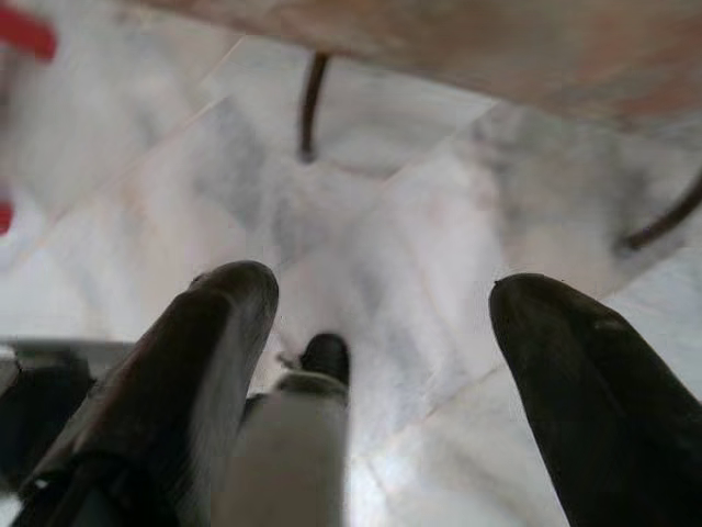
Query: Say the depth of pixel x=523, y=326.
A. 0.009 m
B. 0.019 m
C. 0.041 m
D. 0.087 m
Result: D
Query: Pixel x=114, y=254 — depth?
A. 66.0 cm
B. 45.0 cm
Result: A
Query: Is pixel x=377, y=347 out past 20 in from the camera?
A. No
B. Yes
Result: B
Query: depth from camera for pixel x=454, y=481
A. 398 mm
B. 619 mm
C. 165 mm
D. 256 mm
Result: B
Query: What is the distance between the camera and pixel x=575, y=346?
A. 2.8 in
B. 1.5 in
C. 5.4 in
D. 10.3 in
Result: A
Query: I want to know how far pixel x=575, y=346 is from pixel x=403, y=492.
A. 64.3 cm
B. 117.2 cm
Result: A
